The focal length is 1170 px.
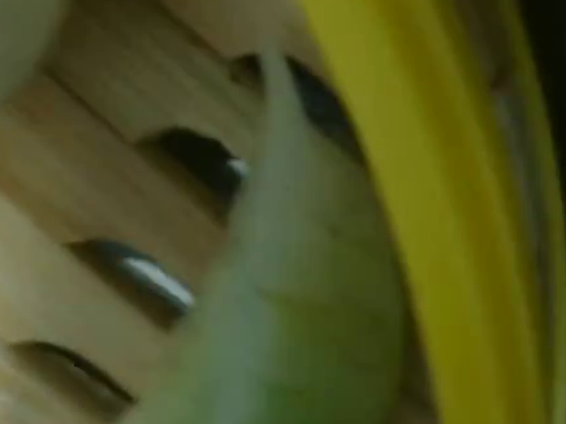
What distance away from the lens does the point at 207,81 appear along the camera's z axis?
0.397ft

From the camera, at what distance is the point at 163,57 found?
0.121 metres

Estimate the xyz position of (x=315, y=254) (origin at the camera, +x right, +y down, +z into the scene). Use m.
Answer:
(0.003, 0.004, 0.116)

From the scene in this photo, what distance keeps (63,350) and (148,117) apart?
30 millimetres

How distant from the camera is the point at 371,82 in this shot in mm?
83

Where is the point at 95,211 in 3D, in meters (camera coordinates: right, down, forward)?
(-0.020, 0.000, 0.129)

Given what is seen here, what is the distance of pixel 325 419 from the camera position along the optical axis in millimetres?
120

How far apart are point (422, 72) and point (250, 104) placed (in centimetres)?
4.0

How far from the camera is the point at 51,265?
0.133 m

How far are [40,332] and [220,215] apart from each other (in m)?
0.026

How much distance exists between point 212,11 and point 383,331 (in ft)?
0.118

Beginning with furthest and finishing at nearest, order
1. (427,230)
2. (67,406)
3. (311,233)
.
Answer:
1. (67,406)
2. (311,233)
3. (427,230)

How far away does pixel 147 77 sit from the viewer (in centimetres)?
12.3

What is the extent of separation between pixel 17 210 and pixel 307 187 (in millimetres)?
34

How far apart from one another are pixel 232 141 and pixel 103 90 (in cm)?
1.4

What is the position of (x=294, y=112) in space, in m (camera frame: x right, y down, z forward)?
(0.001, -0.010, 0.116)

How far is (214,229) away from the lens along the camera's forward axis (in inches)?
4.95

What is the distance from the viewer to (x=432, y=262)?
3.32 inches

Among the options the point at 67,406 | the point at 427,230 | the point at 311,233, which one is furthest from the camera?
the point at 67,406

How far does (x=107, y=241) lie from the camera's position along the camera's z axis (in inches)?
5.13

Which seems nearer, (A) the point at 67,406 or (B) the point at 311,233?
(B) the point at 311,233
